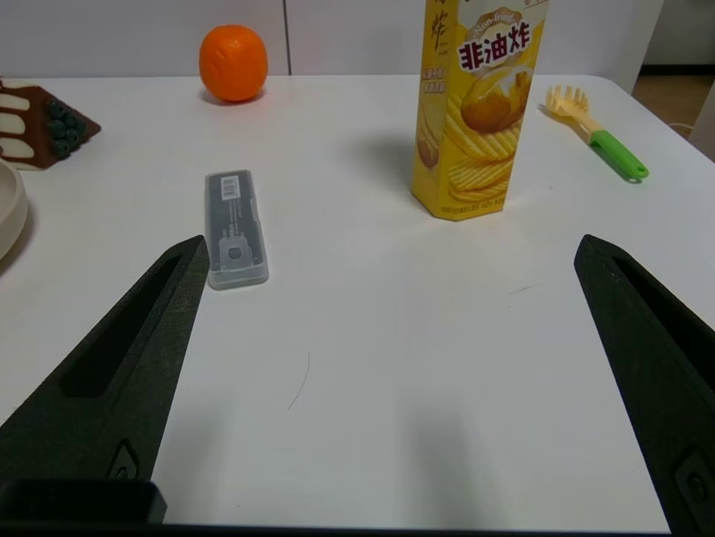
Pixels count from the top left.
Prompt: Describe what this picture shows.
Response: A white table seen between two dark gripper fingers, with an orange, a yellow snack box, a small clear-lidded case, a fork with a green handle, a toy-like slice of cake and part of a pale bowl on it.

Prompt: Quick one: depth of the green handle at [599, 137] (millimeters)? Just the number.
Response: 431

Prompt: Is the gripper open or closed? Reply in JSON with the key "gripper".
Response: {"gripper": "open"}

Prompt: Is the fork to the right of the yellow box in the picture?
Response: Yes, the fork is to the right of the yellow box.

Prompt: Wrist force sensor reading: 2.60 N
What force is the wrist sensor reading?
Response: The wrist force sensor reads 2.60 N.

